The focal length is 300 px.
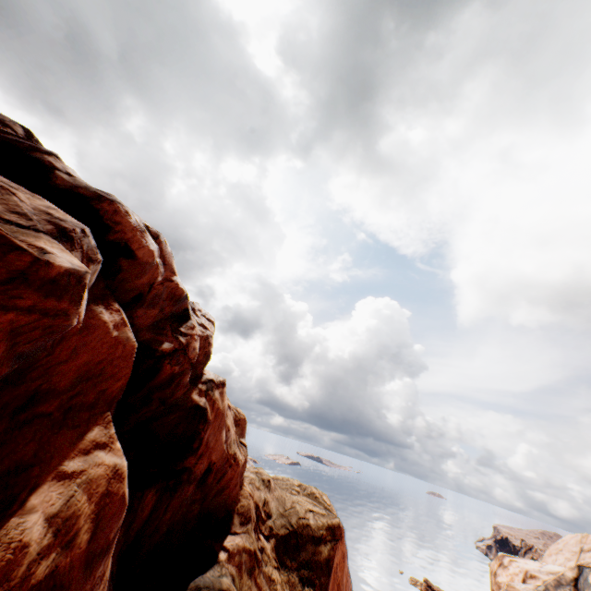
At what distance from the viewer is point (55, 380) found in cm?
561

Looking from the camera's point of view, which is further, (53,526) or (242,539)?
(242,539)

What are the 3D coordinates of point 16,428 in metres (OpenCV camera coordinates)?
(-4.83, 2.29, 5.11)

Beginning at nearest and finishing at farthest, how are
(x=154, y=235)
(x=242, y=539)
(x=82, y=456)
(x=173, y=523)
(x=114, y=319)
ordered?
(x=82, y=456) < (x=114, y=319) < (x=154, y=235) < (x=173, y=523) < (x=242, y=539)

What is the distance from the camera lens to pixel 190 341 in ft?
37.8

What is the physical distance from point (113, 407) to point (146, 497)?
394 cm

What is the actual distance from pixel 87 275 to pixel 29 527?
383 cm

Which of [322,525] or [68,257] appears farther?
[322,525]

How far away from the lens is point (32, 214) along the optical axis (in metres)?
4.47

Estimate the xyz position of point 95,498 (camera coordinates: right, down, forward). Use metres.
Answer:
(-3.83, 3.89, 5.67)

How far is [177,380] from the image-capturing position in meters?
10.8

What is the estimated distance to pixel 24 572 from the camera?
13.6 ft

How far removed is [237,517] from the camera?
13.9 m

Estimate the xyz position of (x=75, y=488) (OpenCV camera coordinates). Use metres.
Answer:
(-3.97, 3.47, 5.33)

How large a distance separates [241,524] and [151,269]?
495 inches

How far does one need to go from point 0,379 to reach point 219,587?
33.3ft

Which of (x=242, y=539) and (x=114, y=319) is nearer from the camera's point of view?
(x=114, y=319)

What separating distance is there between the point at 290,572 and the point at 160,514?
29.0ft

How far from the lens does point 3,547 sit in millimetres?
4047

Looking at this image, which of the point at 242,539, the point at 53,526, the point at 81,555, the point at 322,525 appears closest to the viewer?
the point at 53,526

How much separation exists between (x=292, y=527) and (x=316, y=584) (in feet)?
8.89

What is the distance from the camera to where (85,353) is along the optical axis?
602 cm

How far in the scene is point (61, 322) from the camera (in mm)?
4254
